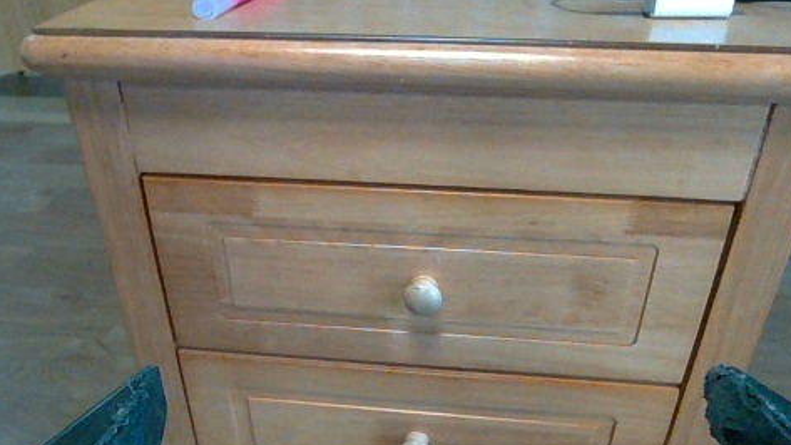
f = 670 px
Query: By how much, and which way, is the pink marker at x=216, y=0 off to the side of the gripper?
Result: Close to 10.6 cm left.
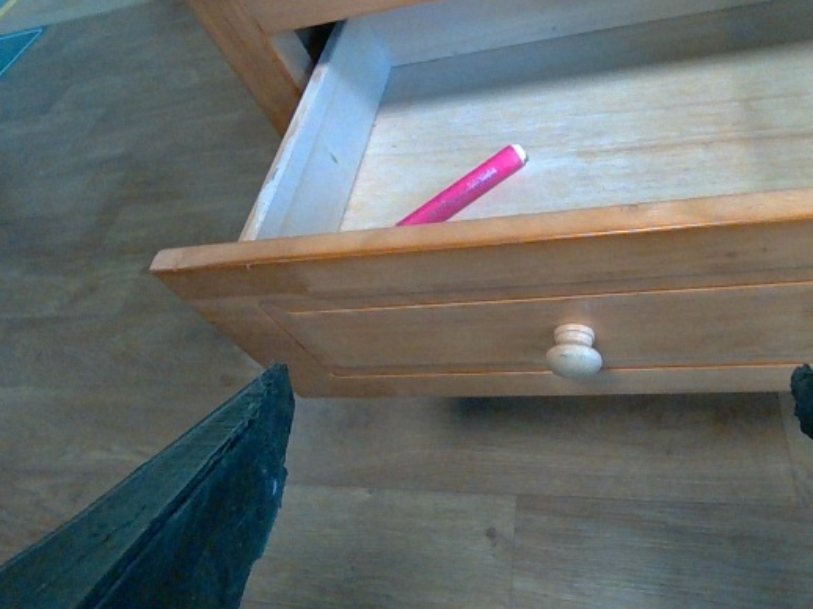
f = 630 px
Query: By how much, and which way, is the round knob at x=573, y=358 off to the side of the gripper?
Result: Close to 2.9 cm right.
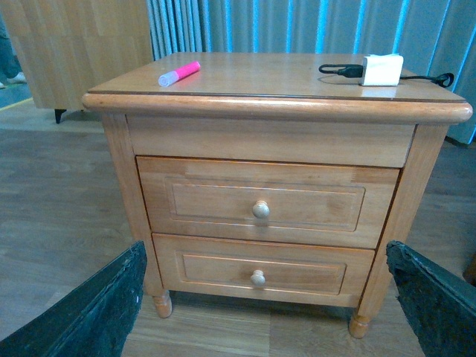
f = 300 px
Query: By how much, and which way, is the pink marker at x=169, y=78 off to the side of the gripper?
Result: Close to 10.7 cm left.
